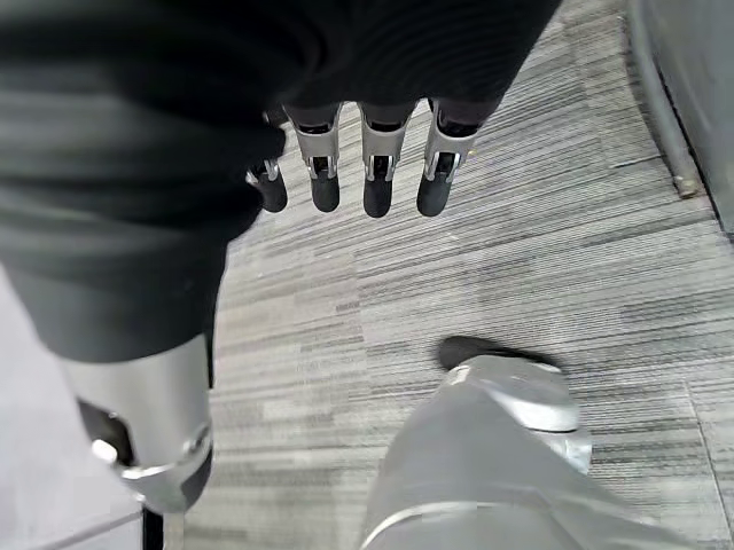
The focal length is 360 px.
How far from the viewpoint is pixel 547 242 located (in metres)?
0.597

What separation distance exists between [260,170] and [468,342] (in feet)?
1.832

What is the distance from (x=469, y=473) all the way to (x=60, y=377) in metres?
0.766

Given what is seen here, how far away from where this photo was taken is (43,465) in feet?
2.085

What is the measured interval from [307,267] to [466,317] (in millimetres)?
351

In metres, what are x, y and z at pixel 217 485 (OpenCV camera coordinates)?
(-0.293, 0.432, 0.811)

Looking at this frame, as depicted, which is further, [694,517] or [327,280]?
[327,280]

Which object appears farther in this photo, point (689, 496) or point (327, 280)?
point (327, 280)

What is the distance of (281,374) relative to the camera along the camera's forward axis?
781 millimetres

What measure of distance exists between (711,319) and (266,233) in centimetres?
80.5

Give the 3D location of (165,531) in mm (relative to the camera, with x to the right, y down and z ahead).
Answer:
(-411, 538, 816)

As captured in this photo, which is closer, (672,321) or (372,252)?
(672,321)

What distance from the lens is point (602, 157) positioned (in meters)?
0.584

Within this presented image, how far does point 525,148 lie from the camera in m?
0.636

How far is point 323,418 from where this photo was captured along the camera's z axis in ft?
2.370

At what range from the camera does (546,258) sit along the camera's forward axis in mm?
594

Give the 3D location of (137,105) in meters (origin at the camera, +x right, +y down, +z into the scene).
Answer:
(-0.025, -0.022, 0.043)

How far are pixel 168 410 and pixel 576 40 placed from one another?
0.840 m

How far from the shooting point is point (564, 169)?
605mm

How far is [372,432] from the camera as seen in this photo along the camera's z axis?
0.674 metres

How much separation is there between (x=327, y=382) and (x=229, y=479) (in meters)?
0.324
